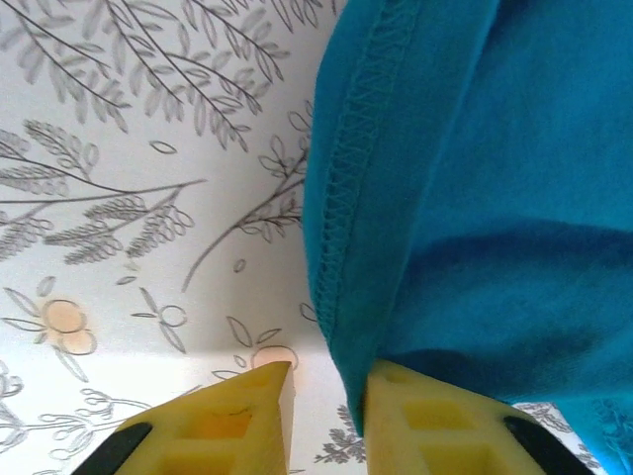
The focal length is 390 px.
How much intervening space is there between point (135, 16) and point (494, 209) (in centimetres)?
9.0

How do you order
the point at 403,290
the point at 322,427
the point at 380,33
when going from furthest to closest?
the point at 322,427 → the point at 403,290 → the point at 380,33

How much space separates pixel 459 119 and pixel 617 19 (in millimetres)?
39

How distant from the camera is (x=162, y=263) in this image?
98 millimetres

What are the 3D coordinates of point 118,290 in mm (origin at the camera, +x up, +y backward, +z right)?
(-14, -100, -53)

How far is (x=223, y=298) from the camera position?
10.1 centimetres

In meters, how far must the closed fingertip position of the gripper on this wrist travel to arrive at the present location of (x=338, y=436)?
0.033

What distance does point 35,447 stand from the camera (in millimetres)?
115

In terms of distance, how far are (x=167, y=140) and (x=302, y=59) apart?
3.6cm

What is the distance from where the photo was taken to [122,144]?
0.293ft

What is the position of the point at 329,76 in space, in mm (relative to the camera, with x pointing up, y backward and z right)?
(31, -74, 2)

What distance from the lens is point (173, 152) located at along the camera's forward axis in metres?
0.090

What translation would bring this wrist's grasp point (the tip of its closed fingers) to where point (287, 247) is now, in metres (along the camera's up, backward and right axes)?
(0.032, -0.003, -0.010)

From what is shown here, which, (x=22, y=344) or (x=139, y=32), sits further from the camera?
(x=22, y=344)

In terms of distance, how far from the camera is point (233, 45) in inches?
3.29

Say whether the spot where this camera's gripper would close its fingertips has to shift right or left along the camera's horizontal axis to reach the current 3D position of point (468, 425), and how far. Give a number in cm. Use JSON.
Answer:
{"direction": "right", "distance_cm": 2.5}

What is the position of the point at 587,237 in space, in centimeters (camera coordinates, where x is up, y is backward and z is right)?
(0.0, -9.1, 6.4)

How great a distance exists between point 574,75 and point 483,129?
0.021 meters

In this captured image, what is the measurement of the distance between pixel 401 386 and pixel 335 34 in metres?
0.071

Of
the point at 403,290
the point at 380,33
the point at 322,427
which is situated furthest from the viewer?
the point at 322,427

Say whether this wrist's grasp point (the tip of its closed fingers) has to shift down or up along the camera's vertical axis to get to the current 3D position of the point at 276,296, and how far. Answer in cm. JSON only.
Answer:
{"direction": "up", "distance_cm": 1.9}

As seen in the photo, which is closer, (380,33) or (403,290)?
(380,33)

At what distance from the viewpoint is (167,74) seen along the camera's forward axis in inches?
3.35

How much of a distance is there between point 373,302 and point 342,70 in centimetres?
4.7

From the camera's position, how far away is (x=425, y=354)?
0.316 feet

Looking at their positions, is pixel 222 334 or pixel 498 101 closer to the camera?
pixel 498 101

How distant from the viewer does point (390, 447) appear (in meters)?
0.066
